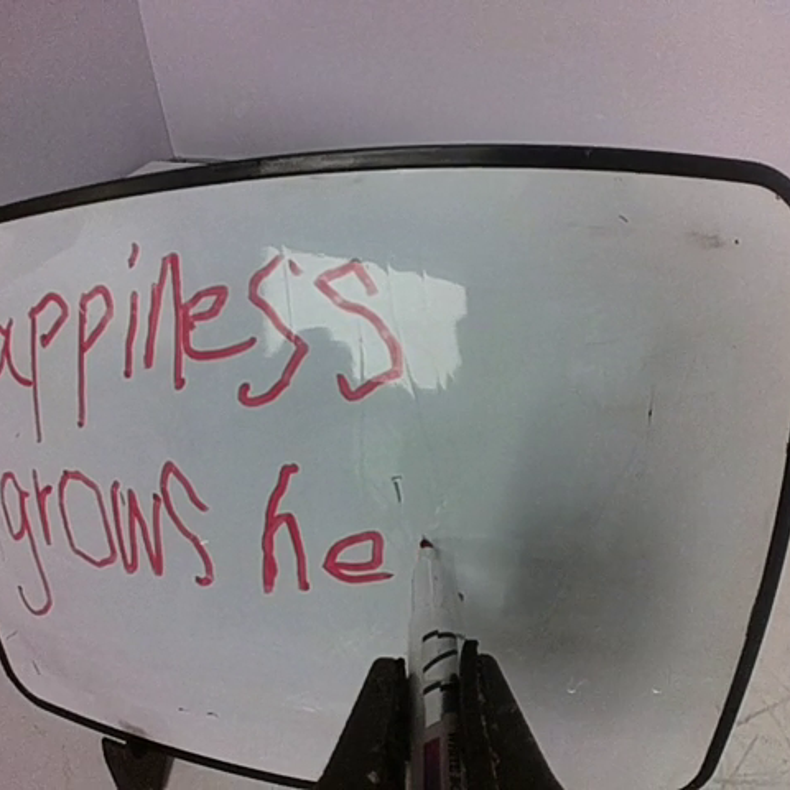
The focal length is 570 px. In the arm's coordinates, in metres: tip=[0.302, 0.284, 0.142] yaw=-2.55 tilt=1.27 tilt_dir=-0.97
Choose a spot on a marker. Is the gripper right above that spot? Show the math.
Marker: at (445, 761)
Going straight down, the gripper lands at: (455, 779)
Offset right in the image ≈ 0.000 m
Offset up in the image ≈ -0.019 m, after correcting for the viewing angle (in raw pixels, the point is above the landing spot)
Image right, in the arm's axes = (cos(yaw), sin(yaw)) = (cos(-2.55), sin(-2.55)) = (-0.830, -0.558)
Image up, in the arm's axes = (-sin(yaw), cos(yaw)) = (0.558, -0.830)
Move = offset right × image right + offset up × image up = 0.000 × (-0.830, -0.558) + (-0.019) × (0.558, -0.830) = (-0.011, 0.016) m
New position = tip + move = (0.302, 0.284) + (-0.011, 0.016) = (0.291, 0.300) m
Distance to move = √((-0.011)² + 0.016²) = 0.019 m
Lined up (within 0.02 m)? 0.019 < 0.02, so yes
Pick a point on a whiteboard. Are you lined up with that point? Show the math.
Whiteboard: at (224, 382)
Going straight down, the gripper lands at: (455, 779)
Offset right in the image ≈ -0.056 m
Offset up in the image ≈ 0.074 m
Image right, in the arm's axes = (cos(yaw), sin(yaw)) = (cos(-2.55), sin(-2.55)) = (-0.830, -0.558)
Image up, in the arm's axes = (-sin(yaw), cos(yaw)) = (0.558, -0.830)
Move = offset right × image right + offset up × image up = -0.056 × (-0.830, -0.558) + 0.074 × (0.558, -0.830) = (0.088, -0.030) m
New position = tip + move = (0.302, 0.284) + (0.088, -0.030) = (0.390, 0.254) m
Distance to move = √(0.088² + (-0.030)²) = 0.093 m
Lined up (within 0.02 m)? 0.093 ≥ 0.02, so no
